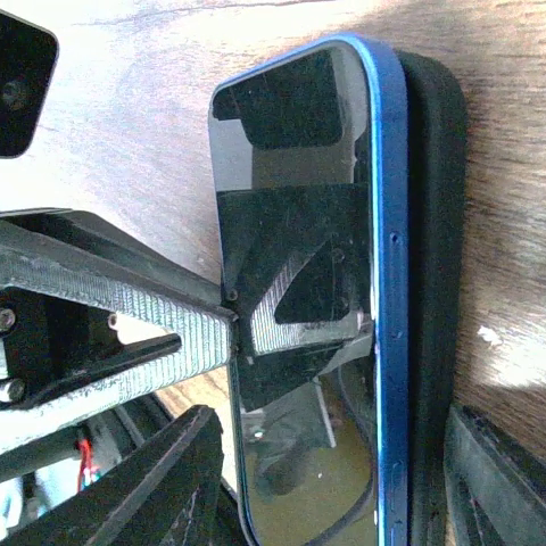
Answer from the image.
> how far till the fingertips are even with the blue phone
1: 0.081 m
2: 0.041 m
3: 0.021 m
3
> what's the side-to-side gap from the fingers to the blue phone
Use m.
Left 0.005 m.
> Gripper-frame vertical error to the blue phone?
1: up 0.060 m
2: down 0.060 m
1
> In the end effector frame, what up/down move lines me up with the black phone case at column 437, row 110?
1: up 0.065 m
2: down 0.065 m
1
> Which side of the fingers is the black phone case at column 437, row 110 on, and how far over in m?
Right 0.018 m.
